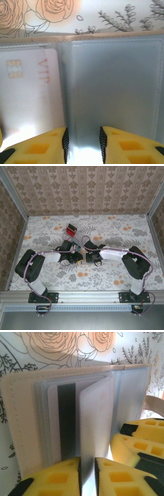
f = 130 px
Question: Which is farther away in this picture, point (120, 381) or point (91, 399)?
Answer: point (120, 381)

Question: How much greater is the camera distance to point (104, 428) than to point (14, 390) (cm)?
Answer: 4.8 centimeters

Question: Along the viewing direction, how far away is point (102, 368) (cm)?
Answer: 10.6 centimeters

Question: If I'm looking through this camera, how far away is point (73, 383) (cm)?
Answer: 8.2 centimeters

